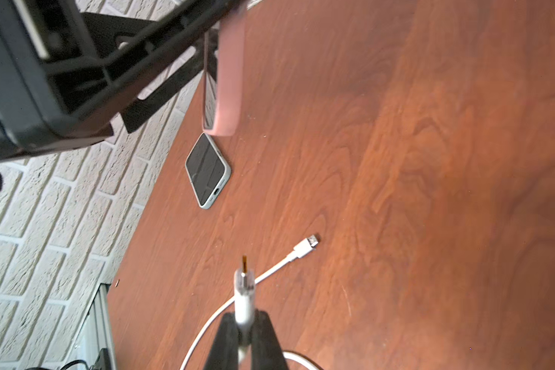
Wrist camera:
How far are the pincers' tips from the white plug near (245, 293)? 0.020 metres
